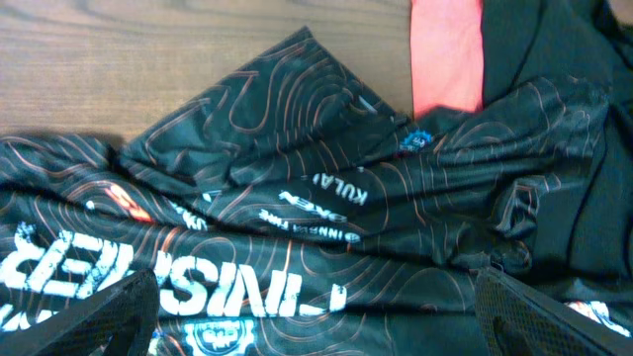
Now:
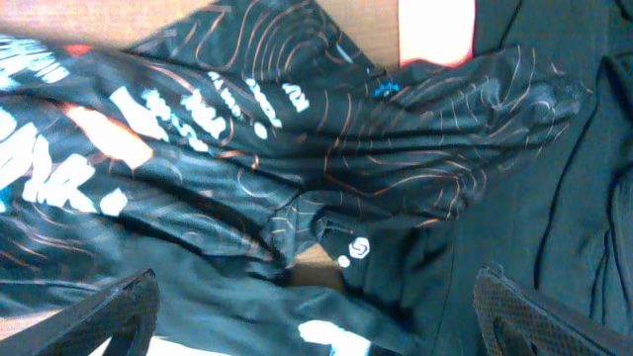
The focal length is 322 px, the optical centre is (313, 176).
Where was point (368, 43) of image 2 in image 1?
[386, 90]
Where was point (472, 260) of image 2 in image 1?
hidden
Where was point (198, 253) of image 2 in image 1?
hidden
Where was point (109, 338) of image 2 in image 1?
on the gripper
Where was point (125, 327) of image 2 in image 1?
on the gripper
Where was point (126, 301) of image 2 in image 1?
on the gripper
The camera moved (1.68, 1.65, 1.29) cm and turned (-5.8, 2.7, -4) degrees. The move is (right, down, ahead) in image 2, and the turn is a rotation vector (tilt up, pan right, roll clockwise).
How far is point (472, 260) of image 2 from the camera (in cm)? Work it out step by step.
Same point in image 1: hidden, so can't triangulate
Depth by eye ≈ 26.7 cm
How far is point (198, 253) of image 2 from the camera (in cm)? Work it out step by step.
Same point in image 1: hidden, so can't triangulate
Depth by eye ≈ 27.0 cm
